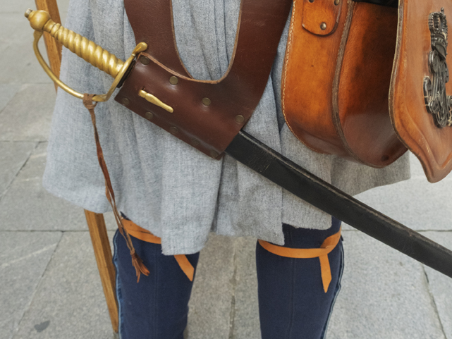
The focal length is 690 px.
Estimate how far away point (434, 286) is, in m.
1.586
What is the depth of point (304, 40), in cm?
86.0
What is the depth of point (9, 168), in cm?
197.6
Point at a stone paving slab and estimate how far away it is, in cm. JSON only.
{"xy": [385, 320], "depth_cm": 149.8}
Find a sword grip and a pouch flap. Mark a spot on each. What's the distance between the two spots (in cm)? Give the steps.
Sword grip: pixel (75, 42), depth ≈ 92.9 cm
Pouch flap: pixel (429, 71), depth ≈ 84.5 cm
Difference in the image plane ≈ 46.0 cm
Depth difference = 92.9 - 84.5 = 8.4 cm
Distance = √(difference in the image plane² + depth difference²) = √(46.0² + 8.4²) = 46.8 cm
